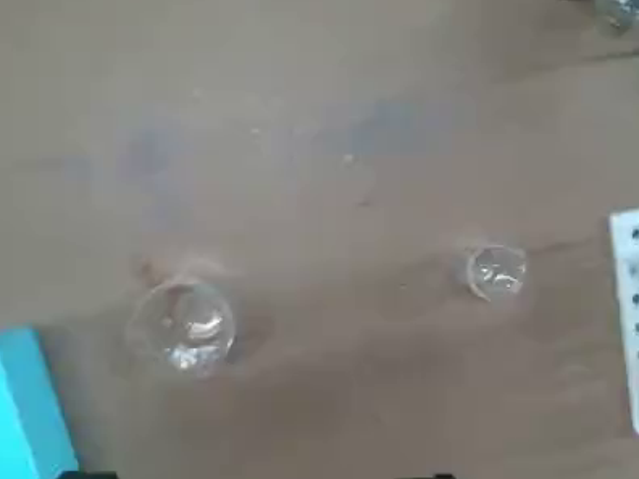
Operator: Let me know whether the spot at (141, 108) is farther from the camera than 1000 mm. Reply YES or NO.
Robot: NO.
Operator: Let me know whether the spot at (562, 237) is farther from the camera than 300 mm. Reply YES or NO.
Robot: YES.
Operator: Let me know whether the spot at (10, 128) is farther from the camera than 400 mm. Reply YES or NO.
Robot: YES.
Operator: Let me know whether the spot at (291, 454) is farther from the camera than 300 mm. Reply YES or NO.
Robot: YES.
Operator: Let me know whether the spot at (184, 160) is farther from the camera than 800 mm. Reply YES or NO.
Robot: NO.
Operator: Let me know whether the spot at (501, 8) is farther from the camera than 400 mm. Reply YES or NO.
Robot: YES.
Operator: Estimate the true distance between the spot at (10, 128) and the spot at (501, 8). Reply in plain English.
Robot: I'd say 442 mm.
